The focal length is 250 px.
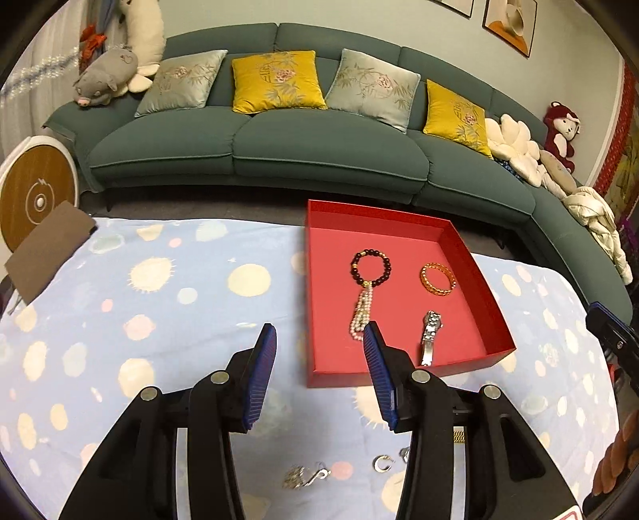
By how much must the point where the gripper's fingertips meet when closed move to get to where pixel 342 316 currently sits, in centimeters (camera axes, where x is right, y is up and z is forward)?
(2.5, -1.8, 14.3)

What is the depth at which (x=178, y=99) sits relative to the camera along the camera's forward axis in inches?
31.52

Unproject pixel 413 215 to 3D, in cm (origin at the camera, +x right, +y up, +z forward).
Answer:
(14.4, 8.3, 35.9)

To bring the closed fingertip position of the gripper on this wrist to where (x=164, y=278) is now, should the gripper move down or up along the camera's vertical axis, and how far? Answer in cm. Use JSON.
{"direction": "up", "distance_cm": 2.3}

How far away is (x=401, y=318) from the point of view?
283 mm

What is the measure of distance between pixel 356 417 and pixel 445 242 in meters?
0.310

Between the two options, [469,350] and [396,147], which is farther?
[396,147]

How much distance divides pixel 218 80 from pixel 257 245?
114.7 cm

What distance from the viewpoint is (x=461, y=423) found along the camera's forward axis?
0.063 metres

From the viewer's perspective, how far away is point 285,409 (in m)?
0.196

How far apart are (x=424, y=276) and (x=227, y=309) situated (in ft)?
0.852

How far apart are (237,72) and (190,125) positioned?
1.432 ft

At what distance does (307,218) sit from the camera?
307mm

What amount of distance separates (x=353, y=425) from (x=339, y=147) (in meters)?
0.783

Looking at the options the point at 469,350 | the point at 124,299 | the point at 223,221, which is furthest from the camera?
the point at 223,221

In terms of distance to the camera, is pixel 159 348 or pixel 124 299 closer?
pixel 159 348

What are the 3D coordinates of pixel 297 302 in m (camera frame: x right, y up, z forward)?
(-0.026, -0.037, 0.278)

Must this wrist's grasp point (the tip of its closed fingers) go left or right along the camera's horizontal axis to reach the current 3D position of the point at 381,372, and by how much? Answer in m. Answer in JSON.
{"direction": "right", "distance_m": 0.023}

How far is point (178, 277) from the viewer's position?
0.888 ft

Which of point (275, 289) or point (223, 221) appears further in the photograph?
point (223, 221)

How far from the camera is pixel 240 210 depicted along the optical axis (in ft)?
3.302

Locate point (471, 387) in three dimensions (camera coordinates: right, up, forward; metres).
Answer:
(0.175, -0.138, 0.227)

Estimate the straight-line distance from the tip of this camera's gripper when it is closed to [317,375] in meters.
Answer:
0.069

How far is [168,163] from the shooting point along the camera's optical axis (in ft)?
2.277

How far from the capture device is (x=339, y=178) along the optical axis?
0.798 m

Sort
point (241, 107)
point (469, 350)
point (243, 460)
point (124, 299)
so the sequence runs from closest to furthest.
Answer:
point (243, 460) < point (124, 299) < point (469, 350) < point (241, 107)

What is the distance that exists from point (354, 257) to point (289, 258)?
0.087 m
